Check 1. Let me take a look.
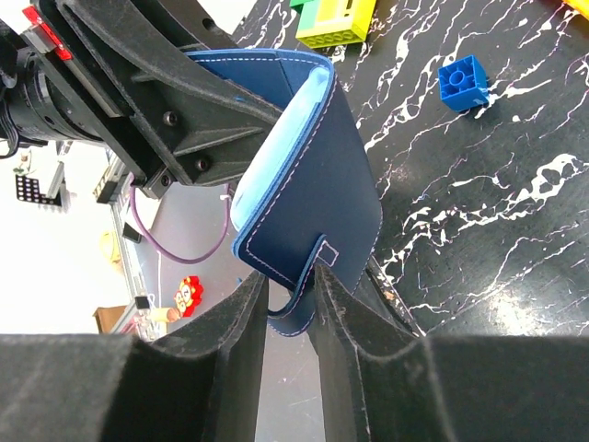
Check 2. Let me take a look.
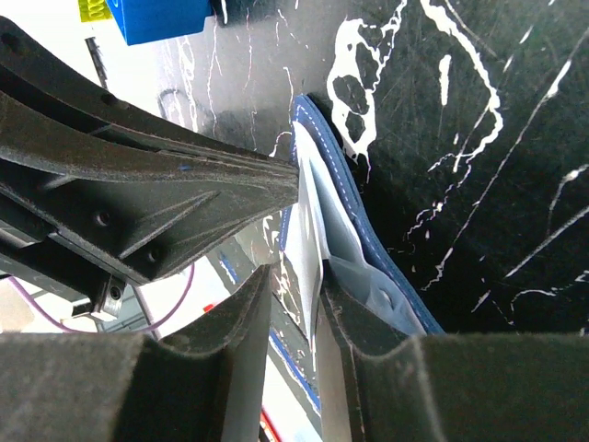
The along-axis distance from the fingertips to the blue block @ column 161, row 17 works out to 9.1 cm.
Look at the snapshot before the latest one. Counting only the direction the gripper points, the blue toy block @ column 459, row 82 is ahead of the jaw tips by 22.7 cm.
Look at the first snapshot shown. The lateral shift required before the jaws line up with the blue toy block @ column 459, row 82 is 15.0 cm right.
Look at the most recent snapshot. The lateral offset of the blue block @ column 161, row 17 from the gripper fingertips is 5.8 cm left.
